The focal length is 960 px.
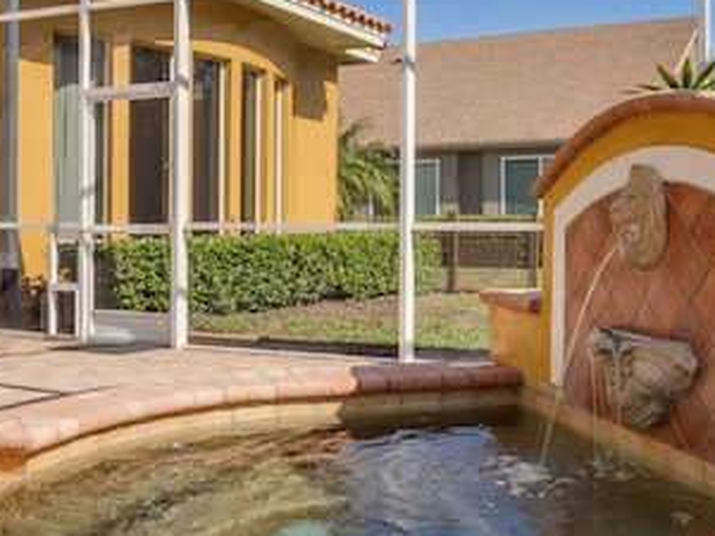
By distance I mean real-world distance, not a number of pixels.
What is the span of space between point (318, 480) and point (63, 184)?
7486mm

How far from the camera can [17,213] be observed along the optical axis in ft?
32.1

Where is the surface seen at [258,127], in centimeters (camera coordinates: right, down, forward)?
(-123, -177, 1259)

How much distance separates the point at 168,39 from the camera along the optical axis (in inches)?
431

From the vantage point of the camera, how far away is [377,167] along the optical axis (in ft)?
53.8

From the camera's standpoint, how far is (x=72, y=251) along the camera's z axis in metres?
9.53

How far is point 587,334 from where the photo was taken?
4.06m

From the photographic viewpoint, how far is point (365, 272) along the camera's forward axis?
1357cm

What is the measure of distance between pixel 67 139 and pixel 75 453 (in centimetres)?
713

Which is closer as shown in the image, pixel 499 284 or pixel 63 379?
pixel 63 379

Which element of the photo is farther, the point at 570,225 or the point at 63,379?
the point at 63,379

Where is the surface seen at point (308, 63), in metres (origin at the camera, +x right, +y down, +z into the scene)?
(-0.64, -2.80, 13.60)

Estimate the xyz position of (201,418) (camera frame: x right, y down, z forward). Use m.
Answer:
(-0.68, 0.66, 4.26)

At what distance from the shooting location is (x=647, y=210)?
11.4 feet

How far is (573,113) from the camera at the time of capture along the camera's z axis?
16721 millimetres

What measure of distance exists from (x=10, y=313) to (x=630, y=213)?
780 centimetres

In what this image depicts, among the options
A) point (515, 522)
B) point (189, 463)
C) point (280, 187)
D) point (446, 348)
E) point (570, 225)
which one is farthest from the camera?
point (280, 187)

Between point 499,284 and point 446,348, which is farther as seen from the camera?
point 499,284

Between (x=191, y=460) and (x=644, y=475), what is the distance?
1.70m

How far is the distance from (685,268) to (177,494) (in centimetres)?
192

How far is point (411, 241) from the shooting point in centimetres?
751

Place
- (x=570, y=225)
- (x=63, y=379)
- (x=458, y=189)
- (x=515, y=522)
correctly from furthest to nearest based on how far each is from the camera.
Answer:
1. (x=458, y=189)
2. (x=63, y=379)
3. (x=570, y=225)
4. (x=515, y=522)

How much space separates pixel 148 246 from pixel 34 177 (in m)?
1.29
